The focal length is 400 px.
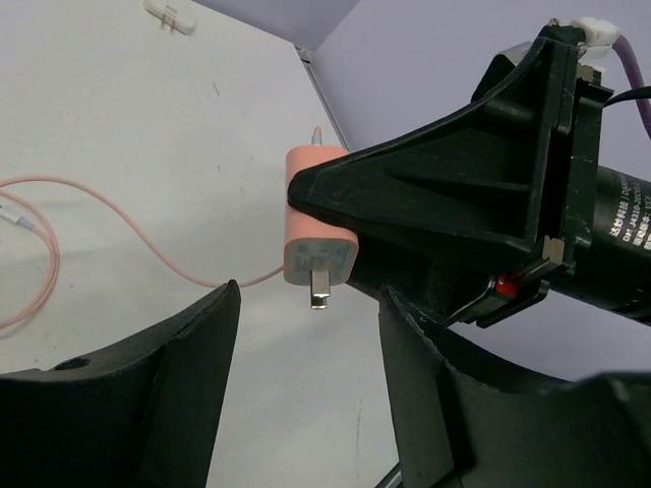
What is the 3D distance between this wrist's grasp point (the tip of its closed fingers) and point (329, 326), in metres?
0.35

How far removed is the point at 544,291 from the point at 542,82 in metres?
0.08

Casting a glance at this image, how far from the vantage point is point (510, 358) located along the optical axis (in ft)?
2.13

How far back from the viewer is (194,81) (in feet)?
1.69

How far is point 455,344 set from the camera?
9.1cm

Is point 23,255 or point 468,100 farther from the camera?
point 468,100

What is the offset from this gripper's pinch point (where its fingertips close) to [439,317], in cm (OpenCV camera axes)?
(5.7, 1.4, 2.8)

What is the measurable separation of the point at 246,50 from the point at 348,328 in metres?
0.46

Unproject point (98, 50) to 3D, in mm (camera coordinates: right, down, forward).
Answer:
(-246, -214, 428)

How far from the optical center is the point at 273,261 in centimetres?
47.3

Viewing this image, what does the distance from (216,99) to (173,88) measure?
0.204 feet

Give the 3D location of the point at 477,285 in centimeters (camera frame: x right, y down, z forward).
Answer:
(6.1, 1.5, 15.7)

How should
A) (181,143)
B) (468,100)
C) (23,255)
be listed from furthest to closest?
(468,100) → (181,143) → (23,255)

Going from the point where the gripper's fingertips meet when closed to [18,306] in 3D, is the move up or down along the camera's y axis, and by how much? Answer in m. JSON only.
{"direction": "down", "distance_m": 0.025}

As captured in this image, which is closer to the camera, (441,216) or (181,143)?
(441,216)

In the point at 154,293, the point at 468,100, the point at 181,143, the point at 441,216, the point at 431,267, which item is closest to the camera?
the point at 441,216

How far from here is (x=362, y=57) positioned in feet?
2.48

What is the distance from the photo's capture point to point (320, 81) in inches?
32.35

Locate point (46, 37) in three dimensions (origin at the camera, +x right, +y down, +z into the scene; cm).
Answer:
(-27.6, -20.8, 39.1)

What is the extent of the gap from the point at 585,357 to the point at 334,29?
2.379ft

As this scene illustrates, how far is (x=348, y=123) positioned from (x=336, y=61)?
129 millimetres

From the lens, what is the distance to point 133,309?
33.5cm

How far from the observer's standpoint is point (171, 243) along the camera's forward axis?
0.39m

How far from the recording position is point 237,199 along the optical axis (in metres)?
0.47

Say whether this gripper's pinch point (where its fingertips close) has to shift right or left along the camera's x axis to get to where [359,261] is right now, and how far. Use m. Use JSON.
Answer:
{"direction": "right", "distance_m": 0.022}

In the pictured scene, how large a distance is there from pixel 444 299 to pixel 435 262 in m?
0.02

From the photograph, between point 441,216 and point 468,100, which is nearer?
point 441,216
